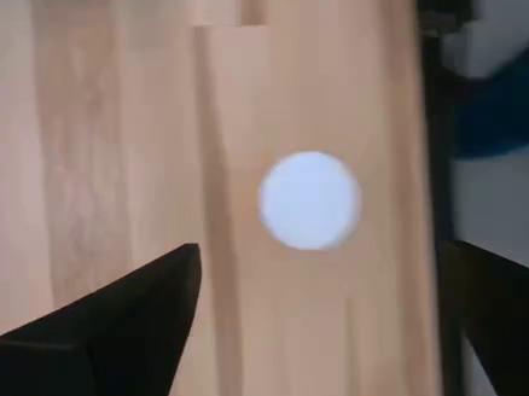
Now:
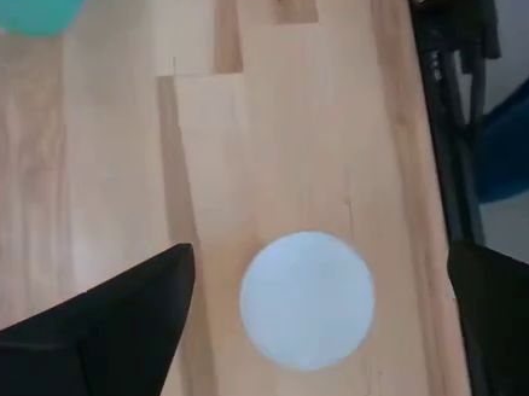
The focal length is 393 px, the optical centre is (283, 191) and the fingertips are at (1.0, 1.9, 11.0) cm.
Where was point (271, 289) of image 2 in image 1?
[284, 191]
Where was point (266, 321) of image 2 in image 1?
[279, 213]
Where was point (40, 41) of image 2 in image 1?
out of view
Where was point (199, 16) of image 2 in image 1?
out of view
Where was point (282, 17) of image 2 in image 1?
out of view
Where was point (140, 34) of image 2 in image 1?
out of view
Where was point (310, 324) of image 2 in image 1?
[311, 215]
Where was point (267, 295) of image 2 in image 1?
[281, 194]
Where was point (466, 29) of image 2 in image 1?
out of view
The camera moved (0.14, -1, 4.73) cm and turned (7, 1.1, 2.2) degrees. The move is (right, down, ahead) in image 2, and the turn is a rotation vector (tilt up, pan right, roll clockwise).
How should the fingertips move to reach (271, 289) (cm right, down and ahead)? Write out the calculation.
In image 1: (284, 191)
Lens distortion: small
With the camera's turn undone = (284, 191) rotated by (-7, -1.1, -2.2) degrees = (277, 239)
Parallax in y = 239 - 289 = -50 px
Pixels from centre = 239 - 191 = 48 px
Depth = (focal length * move down - pixels from centre * move ahead) / parallax = (393 * (-1) - 48 * 4.73) / (-50) = (-393 - 227.04) / (-50) = -620.04 / (-50) = 12.4 cm
Right of the camera = (x - centre x) * depth / focal length = (271 - 283) * 12.4 / 393 = -0.4 cm
Down from the camera = (y - centre y) * depth / focal length = (289 - 191) * 12.4 / 393 = 3.1 cm
Offset = (right, down, depth) - fingertips = (-0.4, 3.1, 12.4) - (1.0, 1.9, 11.0) = (-1.4, 1.2, 1.4) cm
Would the fingertips close on that exact spot? maybe
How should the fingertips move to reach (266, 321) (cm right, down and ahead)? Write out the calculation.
In image 1: (279, 213)
Lens distortion: small
With the camera's turn undone = (279, 213) rotated by (-7, -1.1, -2.2) degrees = (273, 262)
Parallax in y = 262 - 321 = -59 px
Pixels from centre = 262 - 191 = 71 px
Depth = (focal length * move down - pixels from centre * move ahead) / parallax = (393 * (-1) - 71 * 4.73) / (-59) = (-393 - 335.83) / (-59) = -728.83 / (-59) = 12.4 cm
Right of the camera = (x - centre x) * depth / focal length = (266 - 283) * 12.4 / 393 = -0.5 cm
Down from the camera = (y - centre y) * depth / focal length = (321 - 191) * 12.4 / 393 = 4.1 cm
Offset = (right, down, depth) - fingertips = (-0.5, 4.1, 12.4) - (1.0, 1.9, 11.0) = (-1.5, 2.2, 1.4) cm
Would the fingertips close on that exact spot? no
